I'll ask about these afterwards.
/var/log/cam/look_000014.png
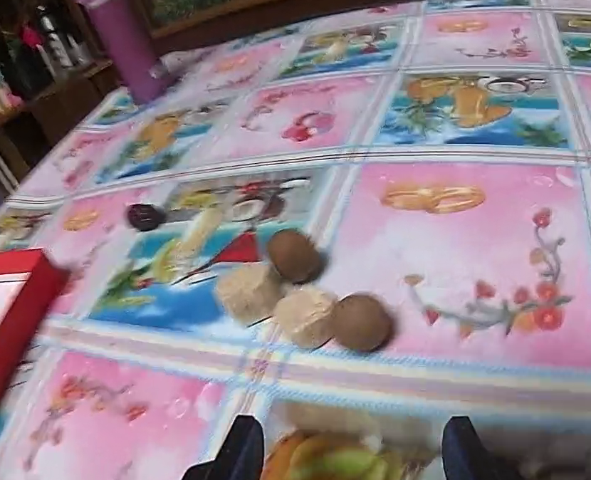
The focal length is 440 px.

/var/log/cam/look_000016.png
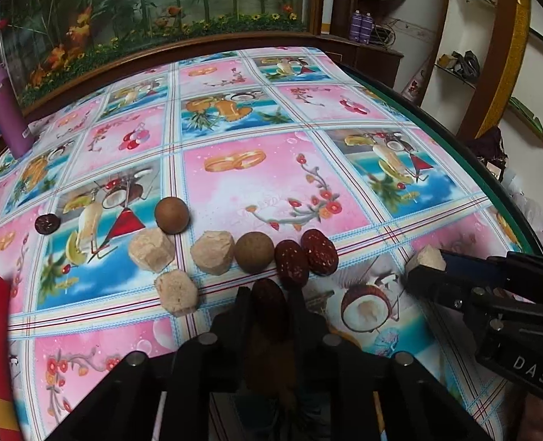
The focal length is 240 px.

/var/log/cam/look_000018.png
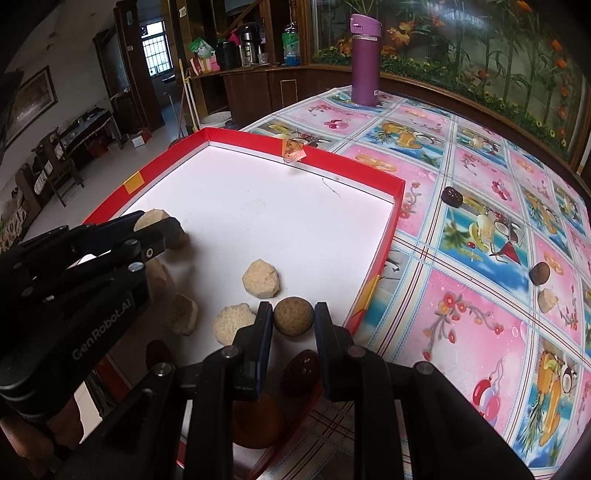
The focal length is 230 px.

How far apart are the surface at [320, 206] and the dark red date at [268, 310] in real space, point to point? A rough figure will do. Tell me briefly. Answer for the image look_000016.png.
Best guess: 88mm.
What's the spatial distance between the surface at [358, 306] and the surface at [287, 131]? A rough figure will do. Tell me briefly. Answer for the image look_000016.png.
Around 182mm.
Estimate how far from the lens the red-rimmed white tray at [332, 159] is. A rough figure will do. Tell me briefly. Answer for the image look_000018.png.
About 211mm from the camera.
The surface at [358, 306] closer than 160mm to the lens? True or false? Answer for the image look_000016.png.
True
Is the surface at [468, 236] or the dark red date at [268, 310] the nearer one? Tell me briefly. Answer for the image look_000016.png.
The dark red date at [268, 310].
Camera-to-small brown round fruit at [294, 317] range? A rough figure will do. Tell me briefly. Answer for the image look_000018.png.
That's 110mm.
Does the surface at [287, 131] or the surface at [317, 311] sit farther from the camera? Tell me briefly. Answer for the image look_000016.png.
The surface at [287, 131] is the farther one.
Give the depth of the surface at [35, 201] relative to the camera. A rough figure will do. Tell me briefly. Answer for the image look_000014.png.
Its depth is about 438mm.
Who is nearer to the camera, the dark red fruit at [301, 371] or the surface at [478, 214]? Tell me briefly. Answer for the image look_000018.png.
I'd say the dark red fruit at [301, 371].
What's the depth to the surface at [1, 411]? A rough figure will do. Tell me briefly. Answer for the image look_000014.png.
Its depth is about 212mm.
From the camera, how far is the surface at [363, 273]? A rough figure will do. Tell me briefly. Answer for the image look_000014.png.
About 195mm from the camera.
